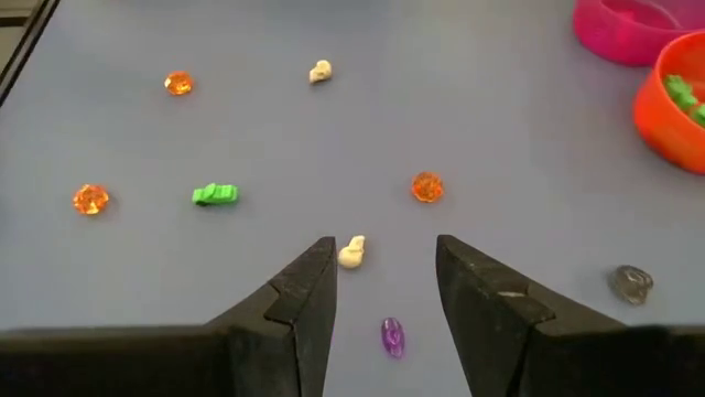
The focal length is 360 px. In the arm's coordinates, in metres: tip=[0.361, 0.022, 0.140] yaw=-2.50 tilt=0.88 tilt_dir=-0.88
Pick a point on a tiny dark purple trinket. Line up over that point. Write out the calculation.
Tiny dark purple trinket: pixel (392, 331)
Going straight down, the gripper lands at: (378, 333)
Offset right in the picture: about 0.010 m
Offset up in the picture: about 0.001 m
Picture right, in the arm's axes = (cos(yaw), sin(yaw)) = (cos(-2.50), sin(-2.50)) = (-0.801, -0.598)
Picture up, in the arm's axes = (-sin(yaw), cos(yaw)) = (0.598, -0.801)
Move = offset right * picture right + offset up * picture up = 0.010 * (-0.801, -0.598) + 0.001 * (0.598, -0.801) = (-0.007, -0.007) m
Target = tip + move = (0.361, 0.022) + (-0.007, -0.007) = (0.354, 0.015) m
Length of the move = sqrt((-0.007)^2 + (-0.007)^2) = 0.010 m
Already lined up (within 0.02 m)? 0.010 < 0.02, so yes
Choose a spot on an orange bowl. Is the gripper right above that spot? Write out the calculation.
Orange bowl: pixel (674, 136)
Going straight down, the gripper lands at: (378, 333)
Offset right in the picture: about 0.220 m
Offset up in the picture: about 0.130 m
Picture right, in the arm's axes = (cos(yaw), sin(yaw)) = (cos(-2.50), sin(-2.50)) = (-0.801, -0.598)
Picture up, in the arm's axes = (-sin(yaw), cos(yaw)) = (0.598, -0.801)
Move = offset right * picture right + offset up * picture up = 0.220 * (-0.801, -0.598) + 0.130 * (0.598, -0.801) = (-0.098, -0.236) m
Target = tip + move = (0.361, 0.022) + (-0.098, -0.236) = (0.263, -0.214) m
Length of the move = sqrt((-0.098)^2 + (-0.236)^2) = 0.256 m
Lined up (within 0.02 m)? 0.256 >= 0.02, so no
